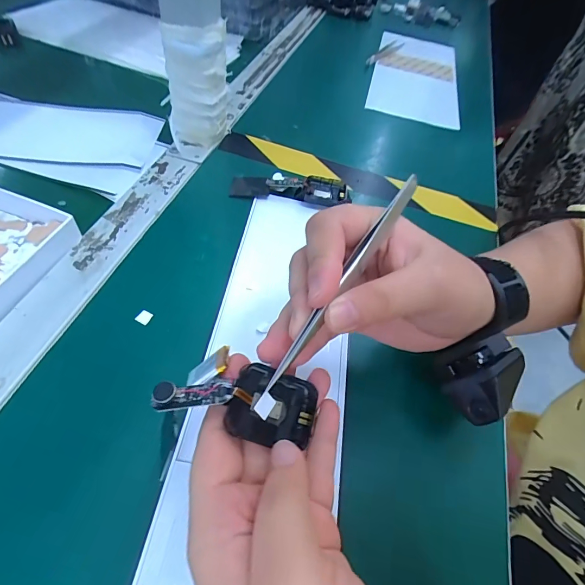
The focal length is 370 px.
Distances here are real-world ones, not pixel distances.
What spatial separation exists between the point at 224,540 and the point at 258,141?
371mm

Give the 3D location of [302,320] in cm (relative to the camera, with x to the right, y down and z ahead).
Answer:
(0.4, 1.2, 16.1)

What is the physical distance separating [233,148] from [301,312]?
28.5 centimetres

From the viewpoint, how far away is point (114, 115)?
0.399 m

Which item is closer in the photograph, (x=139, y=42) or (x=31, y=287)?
(x=31, y=287)

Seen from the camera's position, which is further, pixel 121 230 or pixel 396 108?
pixel 396 108

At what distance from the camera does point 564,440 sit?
23.5cm

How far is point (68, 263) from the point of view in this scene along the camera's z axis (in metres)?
0.279

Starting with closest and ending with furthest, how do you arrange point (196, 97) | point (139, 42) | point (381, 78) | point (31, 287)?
point (31, 287) < point (196, 97) < point (139, 42) < point (381, 78)

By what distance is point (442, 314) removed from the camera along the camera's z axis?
17.3 cm

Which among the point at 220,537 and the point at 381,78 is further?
the point at 381,78

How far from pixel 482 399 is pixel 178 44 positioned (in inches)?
13.72

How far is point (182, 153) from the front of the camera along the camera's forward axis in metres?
0.364

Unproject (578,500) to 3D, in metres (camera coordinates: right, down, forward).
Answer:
(0.160, 0.116, 0.206)

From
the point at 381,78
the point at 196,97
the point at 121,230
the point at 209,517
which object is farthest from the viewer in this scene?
the point at 381,78

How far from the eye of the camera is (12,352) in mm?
235

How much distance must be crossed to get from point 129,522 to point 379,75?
65.6cm

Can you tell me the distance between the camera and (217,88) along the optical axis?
34.3cm

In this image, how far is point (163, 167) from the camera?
1.163ft

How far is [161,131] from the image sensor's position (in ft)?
1.276

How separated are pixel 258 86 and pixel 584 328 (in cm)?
44.8

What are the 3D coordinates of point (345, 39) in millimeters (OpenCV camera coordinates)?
(110, -519, 756)

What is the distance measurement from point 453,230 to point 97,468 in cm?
36.6
